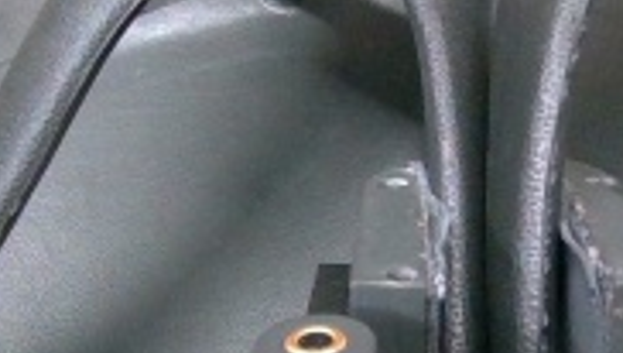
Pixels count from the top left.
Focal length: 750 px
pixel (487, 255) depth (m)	0.093
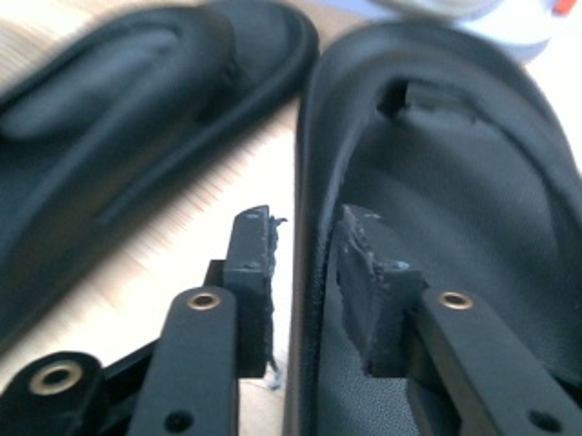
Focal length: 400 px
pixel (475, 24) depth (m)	0.216
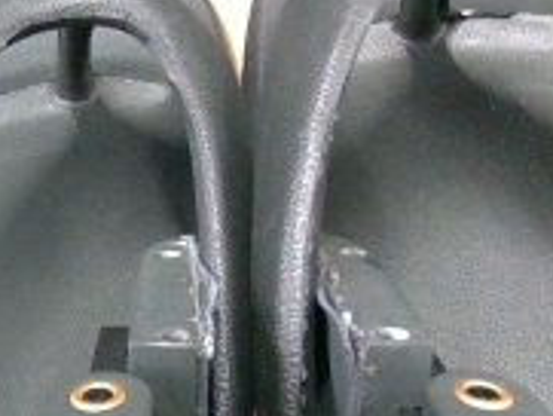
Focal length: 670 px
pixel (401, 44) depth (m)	0.200
